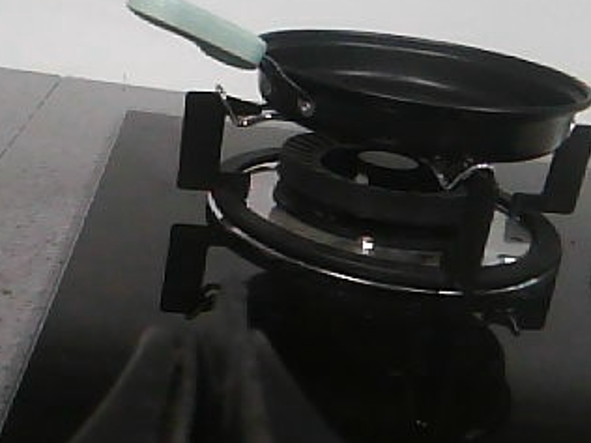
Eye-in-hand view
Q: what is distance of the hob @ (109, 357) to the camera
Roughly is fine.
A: Roughly 32 cm.
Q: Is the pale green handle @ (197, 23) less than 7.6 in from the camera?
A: no
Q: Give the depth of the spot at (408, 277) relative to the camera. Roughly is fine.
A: 40 cm from the camera.
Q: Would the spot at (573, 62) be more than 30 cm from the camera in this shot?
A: yes
